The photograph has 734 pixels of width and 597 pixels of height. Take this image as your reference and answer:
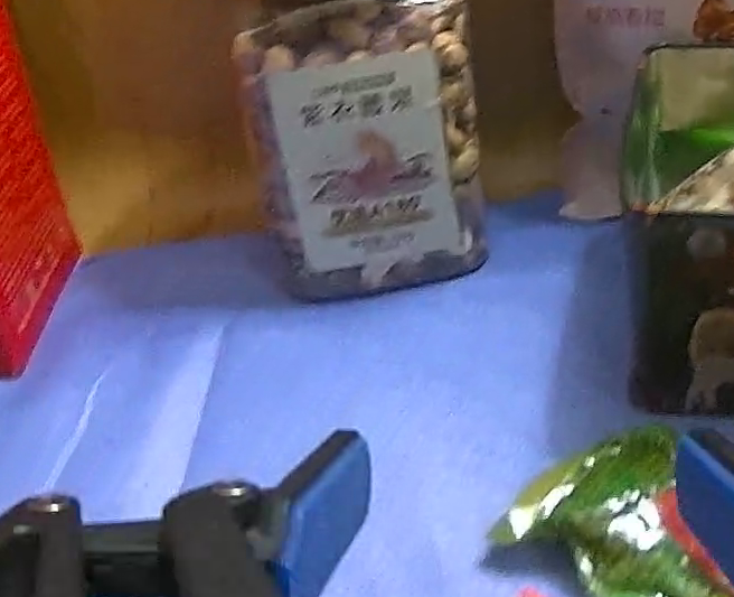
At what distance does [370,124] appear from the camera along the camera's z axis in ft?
1.04

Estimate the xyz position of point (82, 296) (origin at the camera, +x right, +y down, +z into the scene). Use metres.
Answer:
(-0.141, 0.000, 0.394)

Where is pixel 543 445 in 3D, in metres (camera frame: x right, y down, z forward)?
(0.058, 0.049, 0.272)

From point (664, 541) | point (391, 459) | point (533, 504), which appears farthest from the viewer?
point (391, 459)

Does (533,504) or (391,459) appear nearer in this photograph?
(533,504)

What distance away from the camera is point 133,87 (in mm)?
412

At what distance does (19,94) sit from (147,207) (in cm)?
10.0

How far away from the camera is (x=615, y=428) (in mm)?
272

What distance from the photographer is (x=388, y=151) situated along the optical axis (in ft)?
1.06

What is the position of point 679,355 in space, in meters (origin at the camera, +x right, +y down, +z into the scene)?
(0.099, 0.019, 0.253)

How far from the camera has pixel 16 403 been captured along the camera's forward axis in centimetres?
33.1

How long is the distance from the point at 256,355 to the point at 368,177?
8.4cm

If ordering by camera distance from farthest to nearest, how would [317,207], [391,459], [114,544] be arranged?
[317,207], [391,459], [114,544]

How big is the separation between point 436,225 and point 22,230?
7.61 inches

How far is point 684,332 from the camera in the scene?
9.75 inches

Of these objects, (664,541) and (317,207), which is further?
(317,207)

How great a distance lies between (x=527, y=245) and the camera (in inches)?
14.78

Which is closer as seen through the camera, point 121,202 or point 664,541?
point 664,541

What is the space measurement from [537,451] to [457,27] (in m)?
0.17

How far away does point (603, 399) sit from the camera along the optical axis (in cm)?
28.4

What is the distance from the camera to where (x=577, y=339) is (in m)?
0.31

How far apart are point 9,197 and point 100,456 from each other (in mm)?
134

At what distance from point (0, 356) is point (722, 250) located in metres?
0.30
